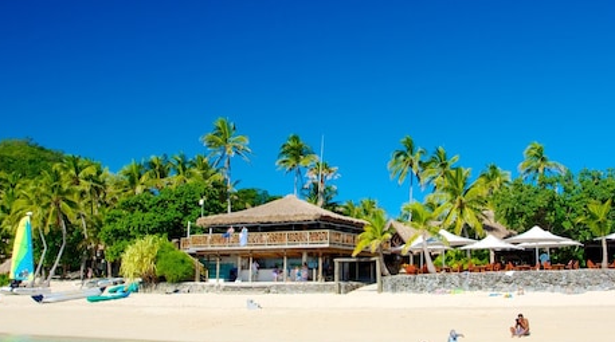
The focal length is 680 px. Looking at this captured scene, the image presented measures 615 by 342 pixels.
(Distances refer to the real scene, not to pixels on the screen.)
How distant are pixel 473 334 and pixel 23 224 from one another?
19.5 m

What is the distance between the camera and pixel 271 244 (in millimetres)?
35082

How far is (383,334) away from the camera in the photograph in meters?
19.5

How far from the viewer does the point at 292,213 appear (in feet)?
120

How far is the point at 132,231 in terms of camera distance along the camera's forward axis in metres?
41.2

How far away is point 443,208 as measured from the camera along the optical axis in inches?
1411

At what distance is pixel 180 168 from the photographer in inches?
2140

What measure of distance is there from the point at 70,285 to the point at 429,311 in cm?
2658

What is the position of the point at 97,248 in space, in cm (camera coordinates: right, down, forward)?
(-1458, 558, 4840)

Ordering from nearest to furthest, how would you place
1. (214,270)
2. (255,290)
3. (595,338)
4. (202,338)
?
(595,338) < (202,338) < (255,290) < (214,270)

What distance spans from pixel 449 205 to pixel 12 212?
27.3 m

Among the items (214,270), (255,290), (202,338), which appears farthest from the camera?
(214,270)

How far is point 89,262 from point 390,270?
22176mm

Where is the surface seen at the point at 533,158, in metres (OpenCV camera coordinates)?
(15.85, -0.79, 46.20)

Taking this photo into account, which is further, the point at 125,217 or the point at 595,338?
the point at 125,217

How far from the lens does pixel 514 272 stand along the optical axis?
92.1 feet

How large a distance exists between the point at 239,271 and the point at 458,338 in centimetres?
2160

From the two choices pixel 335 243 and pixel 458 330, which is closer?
pixel 458 330

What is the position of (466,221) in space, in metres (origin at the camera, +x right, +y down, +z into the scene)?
(8.45, 2.74, 35.05)

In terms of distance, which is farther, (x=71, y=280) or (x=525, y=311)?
(x=71, y=280)

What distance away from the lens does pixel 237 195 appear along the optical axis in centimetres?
5666

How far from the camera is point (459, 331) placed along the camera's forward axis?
61.5 feet

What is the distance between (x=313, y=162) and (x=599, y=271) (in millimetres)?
31661
